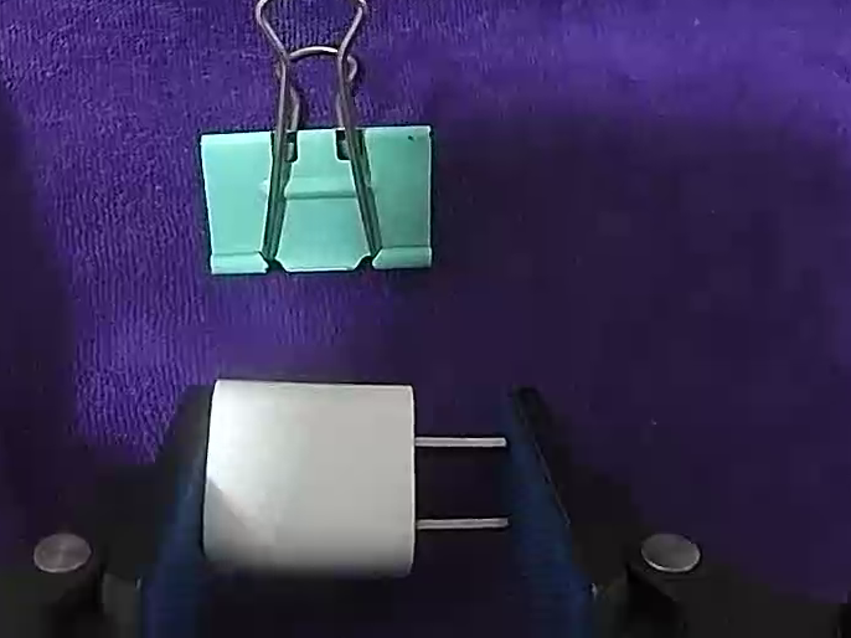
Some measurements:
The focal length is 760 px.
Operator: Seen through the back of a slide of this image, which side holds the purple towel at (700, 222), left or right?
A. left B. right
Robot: A.
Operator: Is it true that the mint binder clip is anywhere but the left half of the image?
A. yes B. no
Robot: B.
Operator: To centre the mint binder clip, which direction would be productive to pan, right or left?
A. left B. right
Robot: A.
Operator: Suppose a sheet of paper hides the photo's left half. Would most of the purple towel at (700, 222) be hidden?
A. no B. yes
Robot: A.
